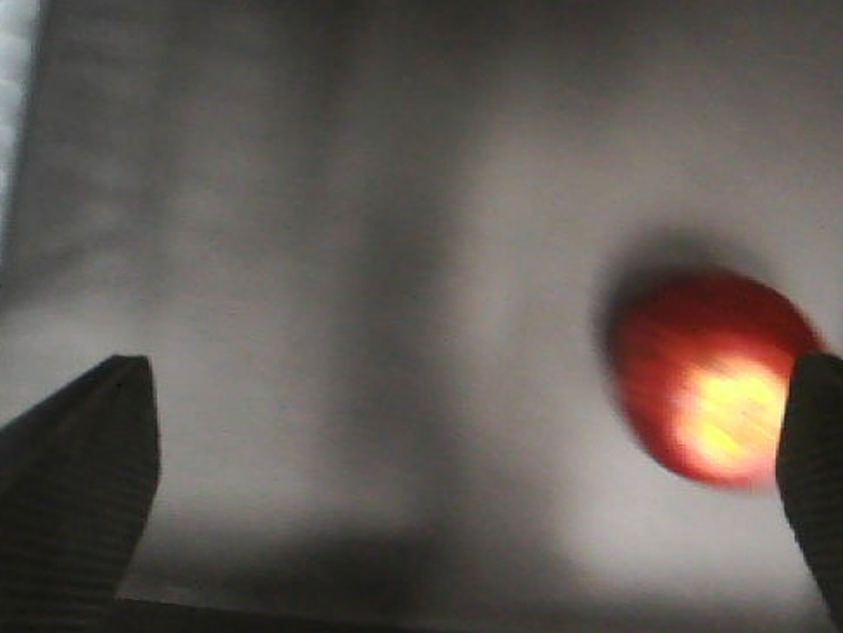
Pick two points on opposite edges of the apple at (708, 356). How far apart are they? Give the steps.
True span ~ 7.6 cm
Edge pixels: (668, 468), (738, 275)
Span in the image = sqrt((738 - 668)**2 + (468 - 275)**2) = 205 px
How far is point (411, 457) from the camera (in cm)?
35.2
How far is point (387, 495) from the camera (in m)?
0.353
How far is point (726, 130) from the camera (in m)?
0.343
